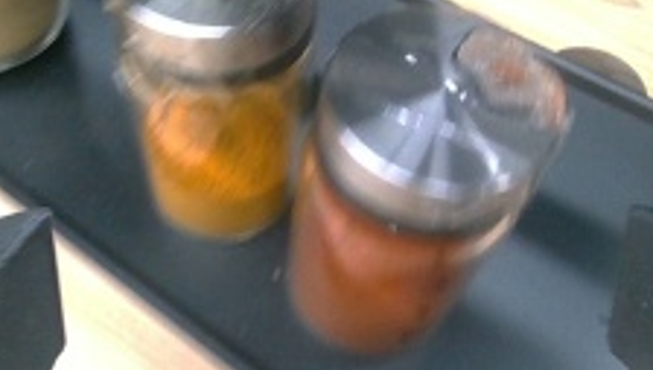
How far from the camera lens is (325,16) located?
13.90 inches

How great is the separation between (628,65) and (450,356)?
0.669 feet

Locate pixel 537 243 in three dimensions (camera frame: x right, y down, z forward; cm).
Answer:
(9.4, 2.6, 29.4)

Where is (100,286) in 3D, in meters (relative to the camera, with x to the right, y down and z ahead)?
(-0.094, 0.043, 0.257)

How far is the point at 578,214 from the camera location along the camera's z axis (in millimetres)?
305

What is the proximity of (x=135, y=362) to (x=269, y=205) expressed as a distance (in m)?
0.08

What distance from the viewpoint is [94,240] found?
0.27 metres

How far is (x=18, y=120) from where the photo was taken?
0.29 metres

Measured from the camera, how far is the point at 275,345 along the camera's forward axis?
25.4 cm

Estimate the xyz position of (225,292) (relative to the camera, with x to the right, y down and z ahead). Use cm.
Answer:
(-4.2, 4.5, 26.3)

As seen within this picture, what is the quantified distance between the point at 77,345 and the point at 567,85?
27.5 centimetres

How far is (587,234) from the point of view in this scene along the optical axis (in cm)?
30.0

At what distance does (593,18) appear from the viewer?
0.38 meters

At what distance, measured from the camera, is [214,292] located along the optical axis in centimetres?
26.2

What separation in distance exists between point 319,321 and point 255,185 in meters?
0.06

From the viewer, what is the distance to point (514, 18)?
376mm
